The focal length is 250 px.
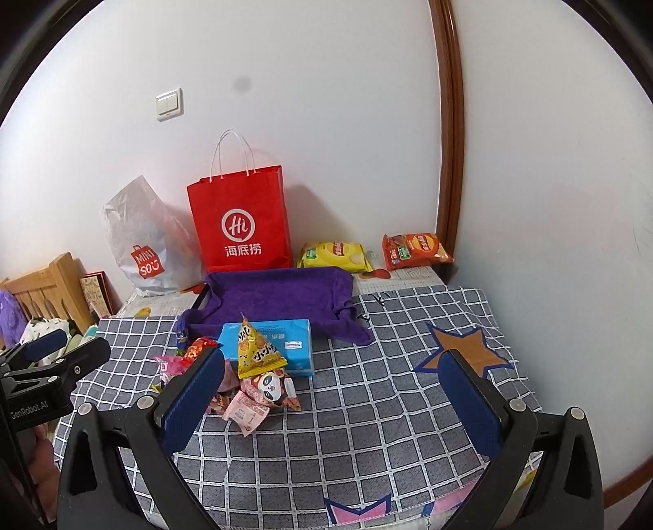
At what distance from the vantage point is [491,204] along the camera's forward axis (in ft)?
1.684

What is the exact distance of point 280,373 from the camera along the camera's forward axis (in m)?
0.327

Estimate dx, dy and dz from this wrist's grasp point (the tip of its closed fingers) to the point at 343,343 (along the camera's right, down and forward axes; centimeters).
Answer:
(2.2, 8.3, 31.4)

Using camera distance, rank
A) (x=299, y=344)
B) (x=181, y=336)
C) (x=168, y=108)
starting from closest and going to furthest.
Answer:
(x=299, y=344) < (x=181, y=336) < (x=168, y=108)

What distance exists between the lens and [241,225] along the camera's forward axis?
561mm

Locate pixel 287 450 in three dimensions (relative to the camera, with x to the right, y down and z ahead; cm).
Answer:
(-5.8, 22.7, 27.0)

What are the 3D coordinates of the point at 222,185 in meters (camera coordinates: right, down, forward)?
(-0.244, -0.207, 0.502)

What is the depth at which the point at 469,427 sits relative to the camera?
0.069m

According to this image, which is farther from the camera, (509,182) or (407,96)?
(407,96)

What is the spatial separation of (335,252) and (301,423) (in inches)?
17.52

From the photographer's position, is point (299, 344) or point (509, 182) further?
point (509, 182)

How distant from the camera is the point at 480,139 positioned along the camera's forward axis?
491mm

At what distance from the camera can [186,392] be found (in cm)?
7.2

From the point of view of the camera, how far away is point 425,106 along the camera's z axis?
561 mm

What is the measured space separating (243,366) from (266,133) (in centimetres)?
56.8

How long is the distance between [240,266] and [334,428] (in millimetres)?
460

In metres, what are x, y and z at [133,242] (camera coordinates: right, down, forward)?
(-0.498, -0.087, 0.485)

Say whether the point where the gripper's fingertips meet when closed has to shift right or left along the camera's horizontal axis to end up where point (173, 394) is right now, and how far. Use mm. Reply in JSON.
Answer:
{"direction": "left", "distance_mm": 56}

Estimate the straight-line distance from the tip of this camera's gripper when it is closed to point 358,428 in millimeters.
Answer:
239

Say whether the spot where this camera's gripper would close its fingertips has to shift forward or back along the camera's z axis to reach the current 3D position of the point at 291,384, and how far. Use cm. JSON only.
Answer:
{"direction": "forward", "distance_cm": 19.5}

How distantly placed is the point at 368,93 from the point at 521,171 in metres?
0.433

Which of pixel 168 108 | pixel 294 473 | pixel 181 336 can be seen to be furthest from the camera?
pixel 168 108

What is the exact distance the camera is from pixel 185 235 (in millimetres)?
587

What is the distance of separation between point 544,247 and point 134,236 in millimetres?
901

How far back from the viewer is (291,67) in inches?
18.99

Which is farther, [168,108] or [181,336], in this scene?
[168,108]

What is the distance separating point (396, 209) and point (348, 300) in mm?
377
